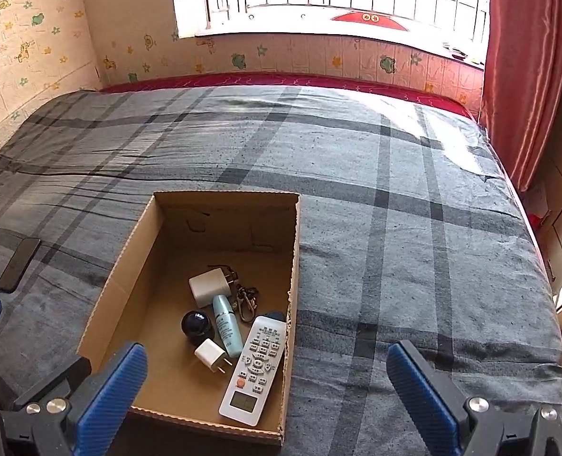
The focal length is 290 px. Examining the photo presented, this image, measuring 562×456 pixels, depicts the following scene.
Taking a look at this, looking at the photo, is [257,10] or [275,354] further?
[257,10]

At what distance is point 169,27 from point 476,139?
1456 mm

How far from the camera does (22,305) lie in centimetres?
37.4

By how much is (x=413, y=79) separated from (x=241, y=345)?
1.297 meters

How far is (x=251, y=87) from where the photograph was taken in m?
0.963

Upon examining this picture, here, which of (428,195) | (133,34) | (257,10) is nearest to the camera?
(428,195)

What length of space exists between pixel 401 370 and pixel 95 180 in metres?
0.790

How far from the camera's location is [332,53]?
3.726ft

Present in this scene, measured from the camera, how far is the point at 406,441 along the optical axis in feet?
0.798

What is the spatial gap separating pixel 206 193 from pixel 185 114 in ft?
1.939

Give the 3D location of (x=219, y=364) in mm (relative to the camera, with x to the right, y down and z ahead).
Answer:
(-73, 162, 315)

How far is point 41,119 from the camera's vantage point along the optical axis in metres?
0.965

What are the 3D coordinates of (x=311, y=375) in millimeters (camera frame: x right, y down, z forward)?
(38, 174, 315)

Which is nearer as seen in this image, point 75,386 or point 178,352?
point 75,386

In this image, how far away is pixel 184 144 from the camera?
0.727m

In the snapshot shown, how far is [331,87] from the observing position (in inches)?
42.98

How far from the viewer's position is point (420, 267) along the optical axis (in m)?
0.424
